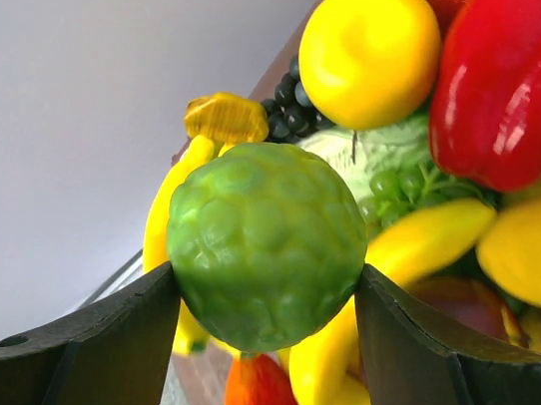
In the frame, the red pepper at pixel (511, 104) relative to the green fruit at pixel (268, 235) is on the right.
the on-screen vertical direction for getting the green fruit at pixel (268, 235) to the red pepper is up
